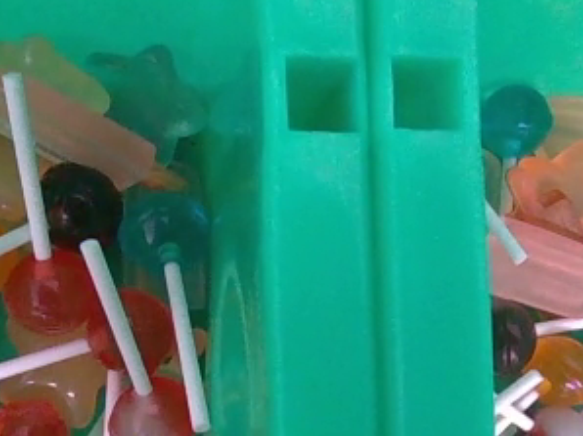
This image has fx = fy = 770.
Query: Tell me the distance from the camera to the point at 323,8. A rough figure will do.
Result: Maybe 0.08 metres.
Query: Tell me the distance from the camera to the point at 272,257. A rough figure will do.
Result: Depth: 0.08 metres.
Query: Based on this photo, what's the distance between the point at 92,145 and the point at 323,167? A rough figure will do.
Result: They're about 0.08 metres apart.
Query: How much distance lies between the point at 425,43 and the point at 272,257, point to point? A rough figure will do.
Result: It comes to 0.03 metres.
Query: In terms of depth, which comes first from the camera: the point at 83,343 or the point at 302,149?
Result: The point at 302,149.
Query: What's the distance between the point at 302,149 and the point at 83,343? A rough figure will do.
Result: Close to 0.08 metres.
